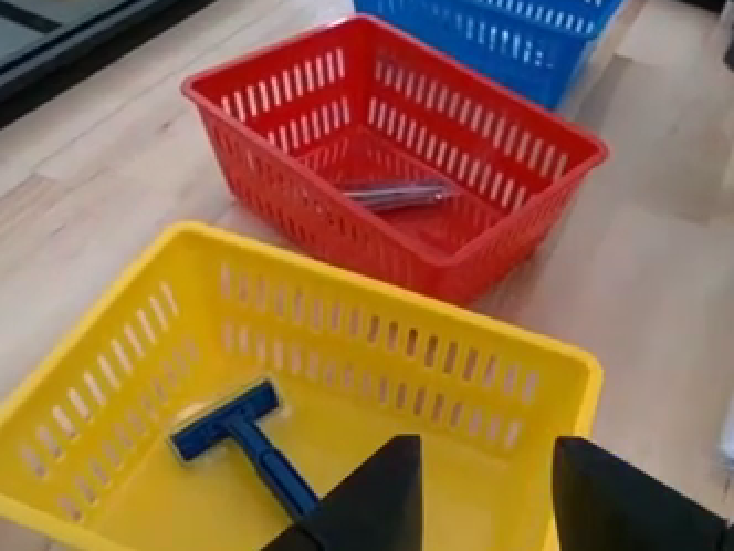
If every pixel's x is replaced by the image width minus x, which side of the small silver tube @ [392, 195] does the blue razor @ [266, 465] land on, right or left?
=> Right
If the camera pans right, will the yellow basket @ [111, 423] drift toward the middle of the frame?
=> No
